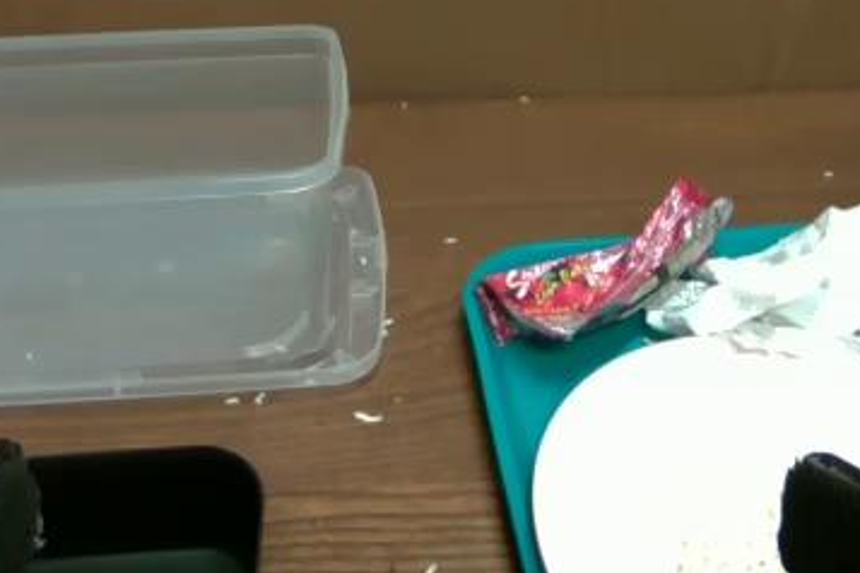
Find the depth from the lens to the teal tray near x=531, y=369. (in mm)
349
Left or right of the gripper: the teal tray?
right
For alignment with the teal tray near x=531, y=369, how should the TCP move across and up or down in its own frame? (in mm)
right: 53 / down: 146
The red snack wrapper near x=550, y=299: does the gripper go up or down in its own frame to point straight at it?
down
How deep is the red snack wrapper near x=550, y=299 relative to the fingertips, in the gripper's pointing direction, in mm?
238
